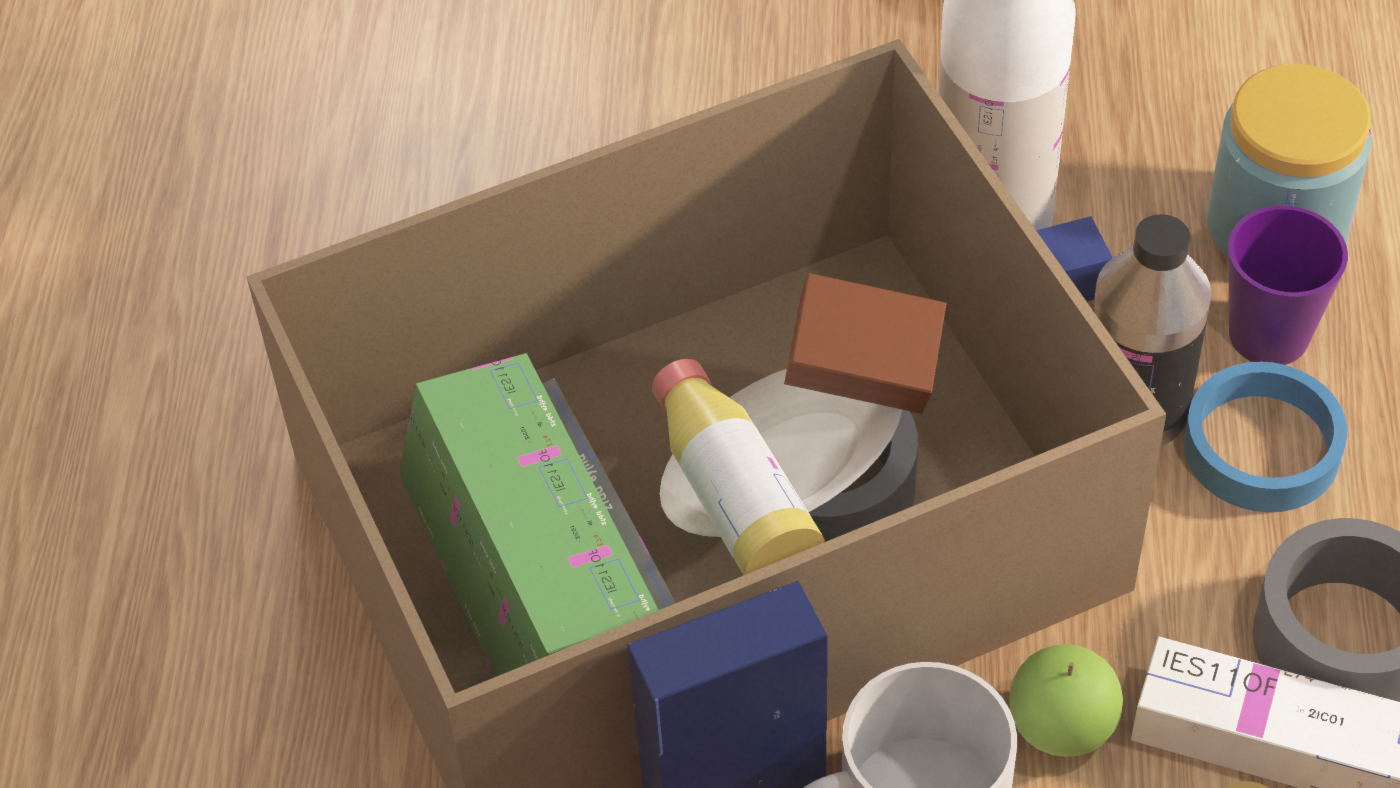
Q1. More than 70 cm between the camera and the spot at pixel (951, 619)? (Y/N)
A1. Y

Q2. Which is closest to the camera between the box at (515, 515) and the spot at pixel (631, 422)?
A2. Closer: the box at (515, 515)

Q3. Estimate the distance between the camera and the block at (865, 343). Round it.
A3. Approximately 143 cm.

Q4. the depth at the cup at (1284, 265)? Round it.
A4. 161 cm from the camera.

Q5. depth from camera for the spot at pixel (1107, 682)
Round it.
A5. It's 142 cm away.

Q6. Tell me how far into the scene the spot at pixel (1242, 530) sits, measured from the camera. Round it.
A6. Roughly 154 cm.

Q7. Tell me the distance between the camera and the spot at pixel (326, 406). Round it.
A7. Approximately 156 cm.

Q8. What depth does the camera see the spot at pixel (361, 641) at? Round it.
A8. Roughly 151 cm from the viewpoint.

